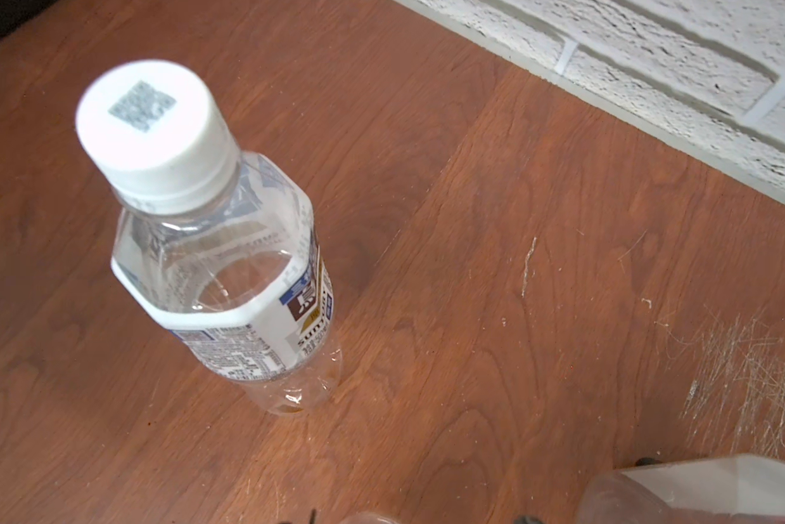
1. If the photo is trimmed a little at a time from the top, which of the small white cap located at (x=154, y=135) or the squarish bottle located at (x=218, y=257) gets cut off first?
the small white cap
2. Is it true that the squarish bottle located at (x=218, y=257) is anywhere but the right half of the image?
yes
